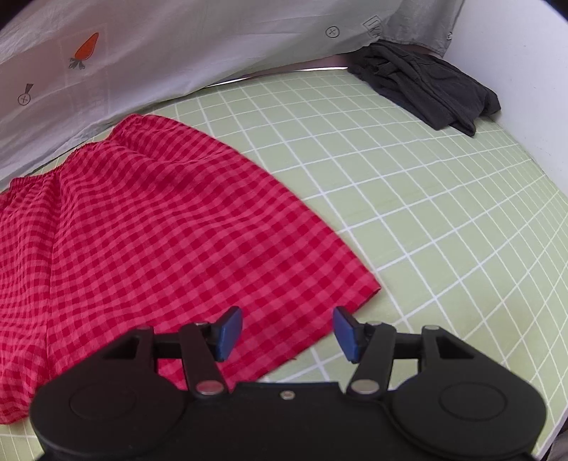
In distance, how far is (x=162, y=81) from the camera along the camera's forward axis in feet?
1.093

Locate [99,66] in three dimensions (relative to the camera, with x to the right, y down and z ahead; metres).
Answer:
(-0.298, -0.282, 0.251)

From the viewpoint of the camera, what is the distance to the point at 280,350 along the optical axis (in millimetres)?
175

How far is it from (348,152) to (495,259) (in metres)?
0.214

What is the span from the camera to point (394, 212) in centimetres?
25.3

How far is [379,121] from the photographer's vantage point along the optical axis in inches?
13.70

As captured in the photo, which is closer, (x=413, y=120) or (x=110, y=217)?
(x=110, y=217)

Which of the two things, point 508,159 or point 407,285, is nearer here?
point 407,285

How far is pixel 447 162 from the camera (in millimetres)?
311

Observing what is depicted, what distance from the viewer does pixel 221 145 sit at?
0.910 feet

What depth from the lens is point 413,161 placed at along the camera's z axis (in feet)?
0.990

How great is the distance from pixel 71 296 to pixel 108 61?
34.9 centimetres

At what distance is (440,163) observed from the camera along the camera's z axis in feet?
1.008

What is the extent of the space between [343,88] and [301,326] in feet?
1.370

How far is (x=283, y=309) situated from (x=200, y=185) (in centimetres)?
14.4

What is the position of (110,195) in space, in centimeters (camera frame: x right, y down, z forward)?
(-20.4, -6.0, 24.2)

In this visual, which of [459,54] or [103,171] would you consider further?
[459,54]

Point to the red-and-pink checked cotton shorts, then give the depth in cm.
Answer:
[149,231], 22.2 cm
